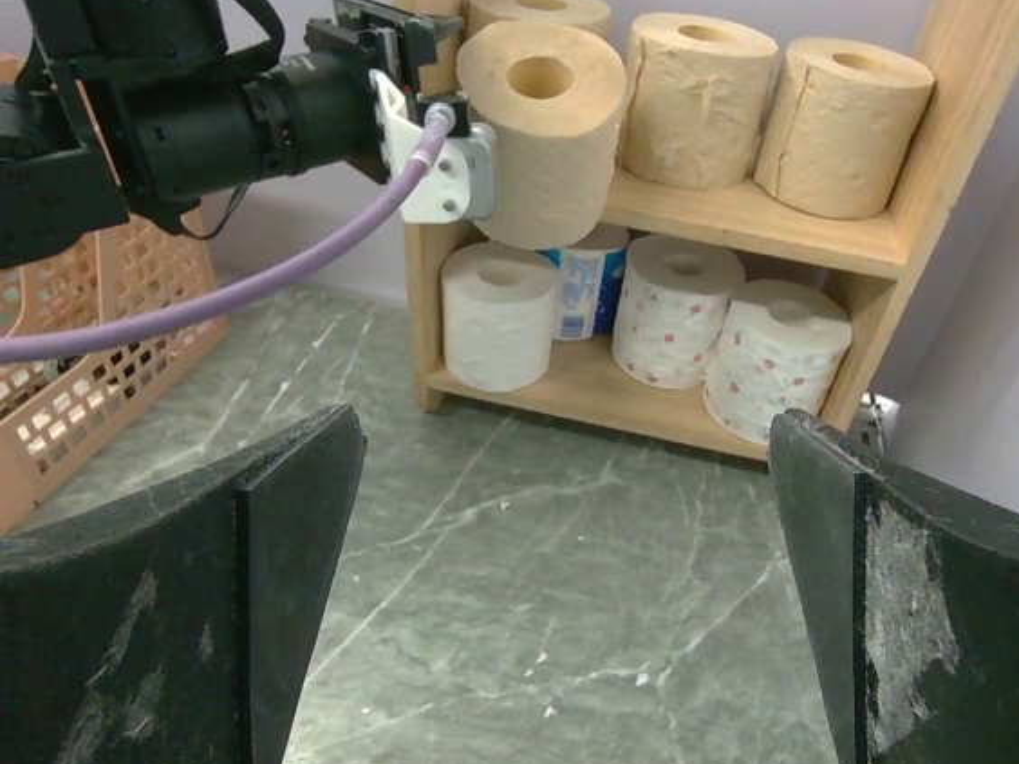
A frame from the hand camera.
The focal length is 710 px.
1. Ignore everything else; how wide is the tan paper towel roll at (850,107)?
10.7 centimeters
